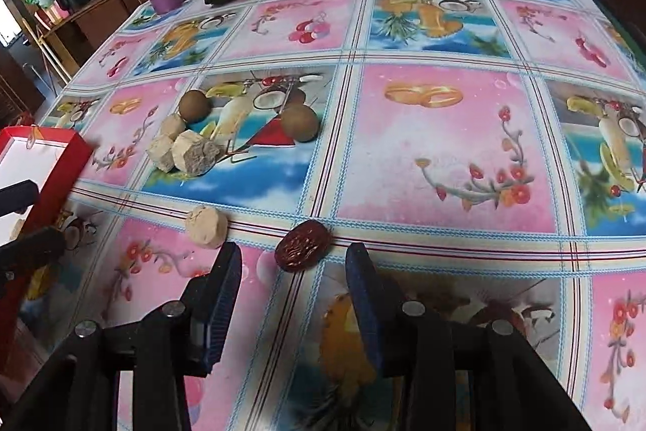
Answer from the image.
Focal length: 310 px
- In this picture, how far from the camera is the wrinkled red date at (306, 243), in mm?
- around 135 mm
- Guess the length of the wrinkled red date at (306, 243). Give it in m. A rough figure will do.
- around 0.03 m
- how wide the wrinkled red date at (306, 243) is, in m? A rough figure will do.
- around 0.02 m
